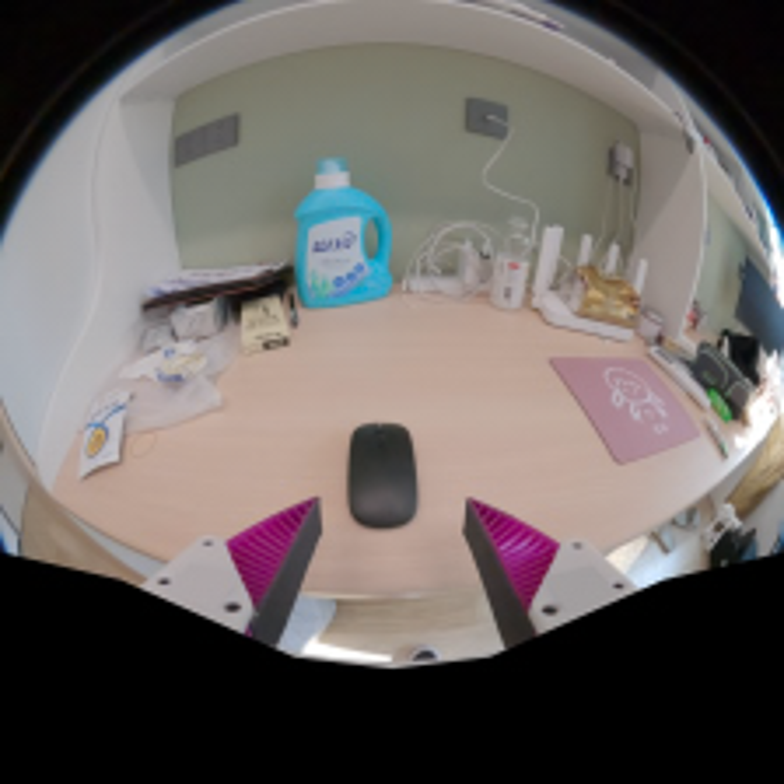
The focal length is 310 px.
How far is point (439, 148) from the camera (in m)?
0.458
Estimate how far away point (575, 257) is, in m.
0.599
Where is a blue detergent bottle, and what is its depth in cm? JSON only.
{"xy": [334, 267], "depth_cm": 49.3}
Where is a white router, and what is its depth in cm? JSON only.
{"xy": [547, 302], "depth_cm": 52.2}
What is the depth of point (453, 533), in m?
0.226
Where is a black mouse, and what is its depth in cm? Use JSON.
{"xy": [383, 474], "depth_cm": 24.3}
